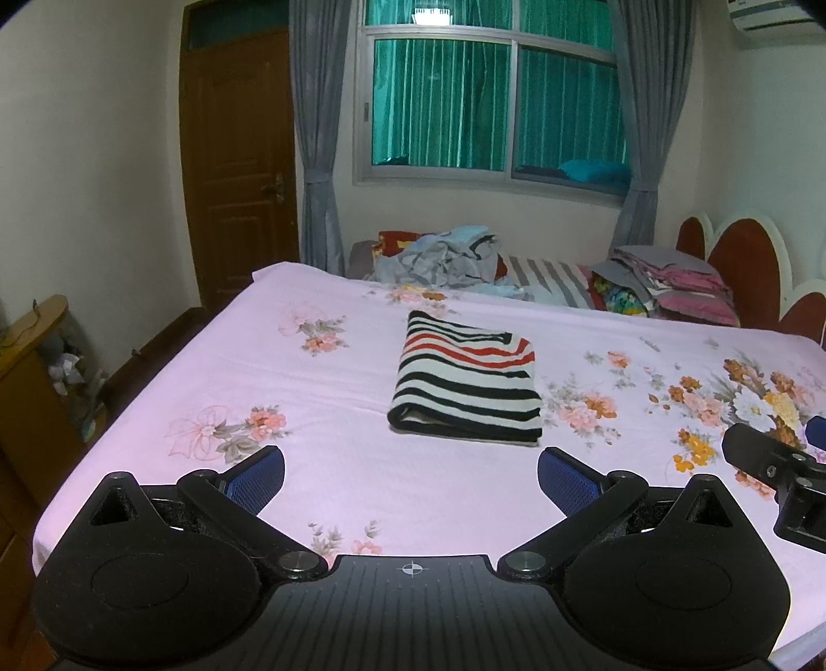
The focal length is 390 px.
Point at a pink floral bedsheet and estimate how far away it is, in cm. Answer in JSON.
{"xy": [310, 393], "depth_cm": 58.9}
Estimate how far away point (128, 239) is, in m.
1.82
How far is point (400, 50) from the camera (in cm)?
171.6
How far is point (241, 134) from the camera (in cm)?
190.8
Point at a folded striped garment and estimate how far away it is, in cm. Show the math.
Pixel: (467, 385)
Endpoints: (398, 368), (541, 398)
Apparent span = sqrt((541 - 398)**2 + (398 - 368)**2) = 146 px
Real span ~ 21.9 cm
Depth = focal length * real span / apparent span = 390 * 21.9 / 146 = 58.5 cm
